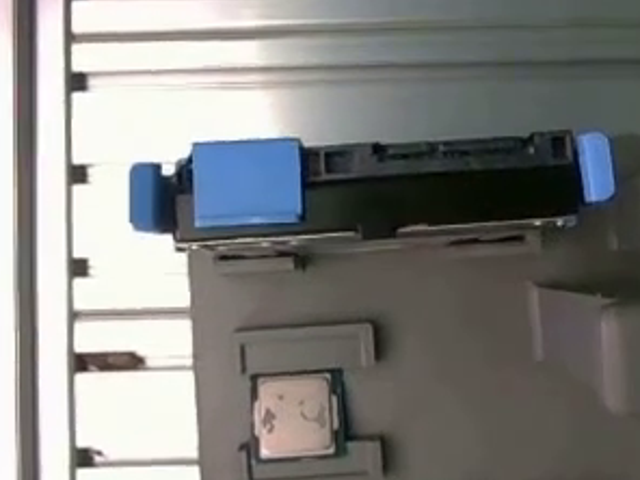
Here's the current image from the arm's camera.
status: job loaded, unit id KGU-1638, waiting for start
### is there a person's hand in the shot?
no, there's no hand in view.

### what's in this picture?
a black computer part with blue tabs is held upright on a grey fixture, with a processor chip in a holder nearby and metal rails around it.

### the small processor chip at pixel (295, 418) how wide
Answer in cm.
3.7 cm

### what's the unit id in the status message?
the unit id is KGU-1638.

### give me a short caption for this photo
computer parts on a grey fixture

